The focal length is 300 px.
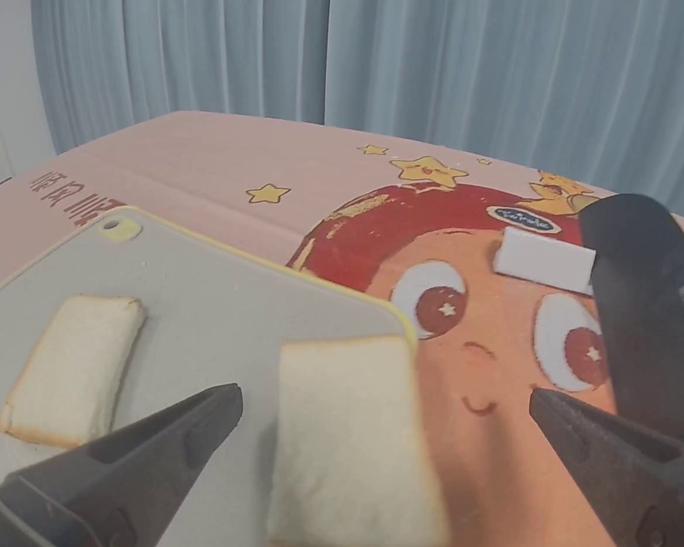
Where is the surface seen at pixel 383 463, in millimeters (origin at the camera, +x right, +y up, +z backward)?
(12, -66, -96)

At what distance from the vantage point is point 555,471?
8.6 cm

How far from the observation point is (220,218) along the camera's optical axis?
0.217m

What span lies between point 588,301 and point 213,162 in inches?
13.89

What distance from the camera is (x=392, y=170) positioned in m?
0.288

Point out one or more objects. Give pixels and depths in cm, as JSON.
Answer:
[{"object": "small white rectangle", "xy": [545, 258], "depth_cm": 15.6}]

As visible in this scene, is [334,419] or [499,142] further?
[499,142]

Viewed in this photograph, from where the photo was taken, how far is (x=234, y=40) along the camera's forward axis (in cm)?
90.0

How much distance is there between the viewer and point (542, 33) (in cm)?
50.7

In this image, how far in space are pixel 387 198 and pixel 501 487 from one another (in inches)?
8.27

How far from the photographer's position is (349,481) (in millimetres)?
91

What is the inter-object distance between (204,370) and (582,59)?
93.6 cm

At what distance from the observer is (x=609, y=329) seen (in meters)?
0.119

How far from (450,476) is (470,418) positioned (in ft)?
0.081

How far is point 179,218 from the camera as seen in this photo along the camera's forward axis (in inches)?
8.58

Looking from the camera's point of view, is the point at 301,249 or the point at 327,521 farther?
the point at 301,249

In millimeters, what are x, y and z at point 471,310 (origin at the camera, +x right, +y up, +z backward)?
(67, -20, -150)

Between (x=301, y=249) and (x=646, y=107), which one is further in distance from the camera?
(x=646, y=107)
